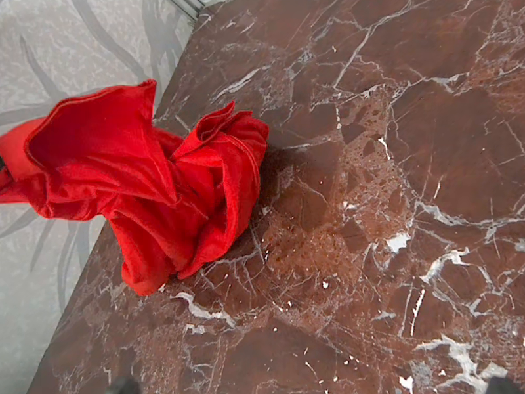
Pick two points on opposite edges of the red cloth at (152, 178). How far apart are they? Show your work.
True size ≈ 20.4 cm
Edges: (48, 115), (242, 232)
Size in pixels = √((242 - 48)² + (232 - 115)²) = 227 px
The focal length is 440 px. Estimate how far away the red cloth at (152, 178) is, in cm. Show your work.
Distance from the camera = focal length × true size / size in pixels = 440 × 20.4 / 227 = 39.5 cm
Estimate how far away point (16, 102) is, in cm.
71.9
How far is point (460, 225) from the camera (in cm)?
34.6
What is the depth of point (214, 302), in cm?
48.3
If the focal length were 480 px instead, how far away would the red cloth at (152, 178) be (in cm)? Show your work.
Distance from the camera = focal length × true size / size in pixels = 480 × 20.4 / 227 = 43.1 cm
